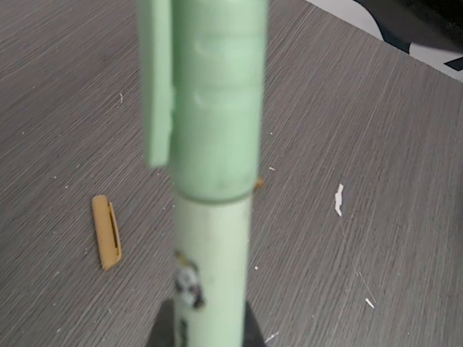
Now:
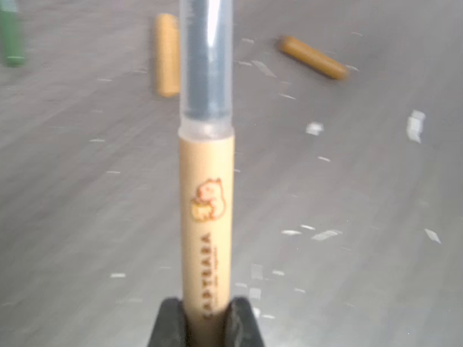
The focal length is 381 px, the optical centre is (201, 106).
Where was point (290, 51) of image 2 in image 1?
hidden
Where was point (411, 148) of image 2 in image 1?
[337, 223]
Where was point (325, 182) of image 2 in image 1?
[259, 289]
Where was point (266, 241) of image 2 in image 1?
out of view
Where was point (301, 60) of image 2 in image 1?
hidden
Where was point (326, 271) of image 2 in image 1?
out of view
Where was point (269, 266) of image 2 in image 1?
out of view
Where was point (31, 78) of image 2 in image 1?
out of view
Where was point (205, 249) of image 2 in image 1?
moved
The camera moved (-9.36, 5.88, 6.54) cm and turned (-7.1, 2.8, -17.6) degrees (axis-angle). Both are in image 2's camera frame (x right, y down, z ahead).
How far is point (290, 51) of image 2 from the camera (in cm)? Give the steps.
In image 1: hidden, so can't triangulate
Depth ≈ 30.3 cm
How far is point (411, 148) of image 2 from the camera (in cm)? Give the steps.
In image 1: (337, 223)
Lens distortion: small, but non-square pixels can throw off triangulation
Depth ≈ 31.6 cm
